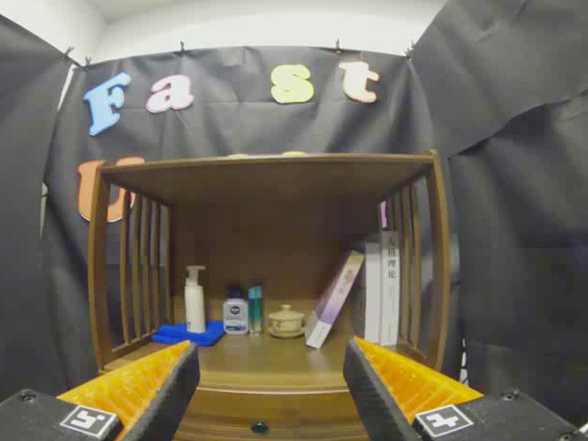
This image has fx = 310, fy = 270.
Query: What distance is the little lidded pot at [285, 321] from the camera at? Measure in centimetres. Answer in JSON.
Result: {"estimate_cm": 68}
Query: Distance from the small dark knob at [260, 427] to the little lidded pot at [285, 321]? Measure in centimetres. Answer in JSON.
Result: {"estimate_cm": 33}
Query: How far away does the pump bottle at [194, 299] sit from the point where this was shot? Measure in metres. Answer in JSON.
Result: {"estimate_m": 0.68}
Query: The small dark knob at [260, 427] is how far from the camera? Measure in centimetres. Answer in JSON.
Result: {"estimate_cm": 37}
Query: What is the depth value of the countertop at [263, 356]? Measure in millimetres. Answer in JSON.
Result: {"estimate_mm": 549}
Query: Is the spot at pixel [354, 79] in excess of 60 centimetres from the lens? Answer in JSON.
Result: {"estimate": true}
